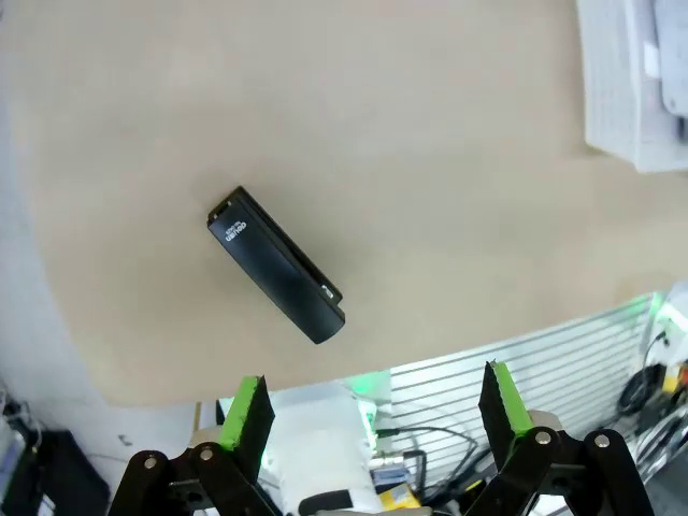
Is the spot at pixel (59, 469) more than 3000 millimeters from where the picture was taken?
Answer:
Nope.
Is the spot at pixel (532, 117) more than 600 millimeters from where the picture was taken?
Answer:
Nope.
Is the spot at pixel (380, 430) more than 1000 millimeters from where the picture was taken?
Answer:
Nope.
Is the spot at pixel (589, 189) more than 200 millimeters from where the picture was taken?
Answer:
Yep.
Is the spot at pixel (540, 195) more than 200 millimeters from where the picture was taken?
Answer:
Yep.
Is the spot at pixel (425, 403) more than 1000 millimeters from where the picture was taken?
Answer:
Nope.
